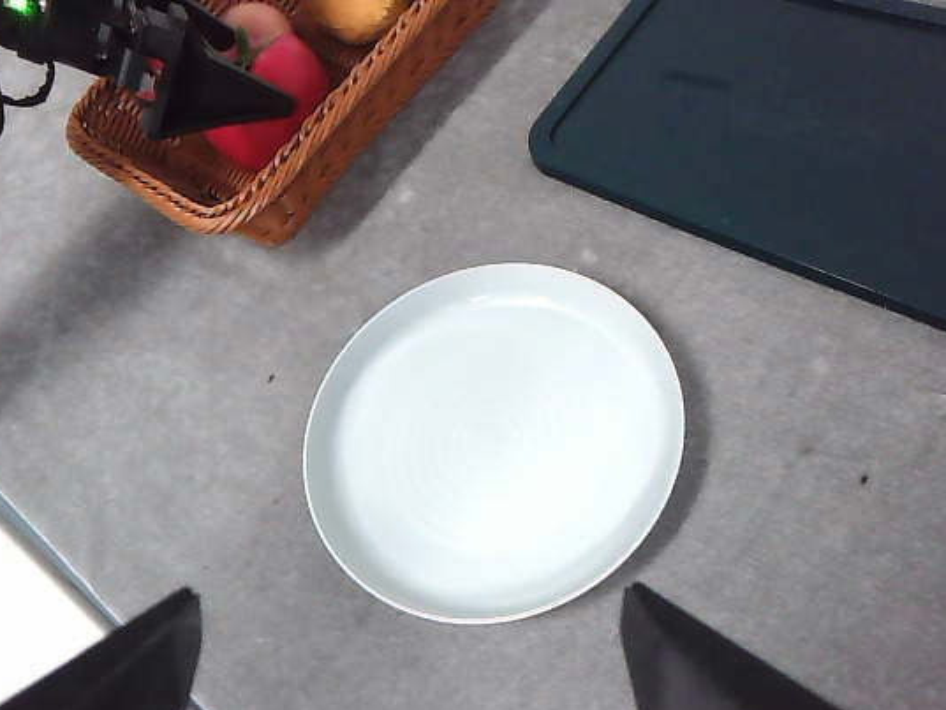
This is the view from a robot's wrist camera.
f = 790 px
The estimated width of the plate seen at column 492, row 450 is 18.4 centimetres.
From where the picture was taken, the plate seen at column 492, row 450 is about 38.8 centimetres away.
